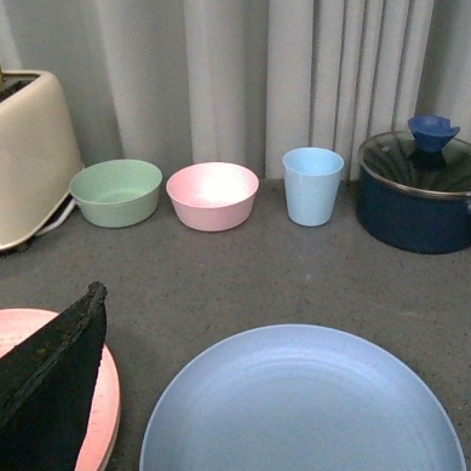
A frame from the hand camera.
- How far to the left or right of where the gripper is pointing is the light blue plate at (302, 409) in millimeters?
= 22 to the right
- For this image, determine the depth of the light blue plate at (302, 409). (Unit: millimeters)
= 382
- To point my fingers straight at the light blue plate at (302, 409), up or down in my image?
= down
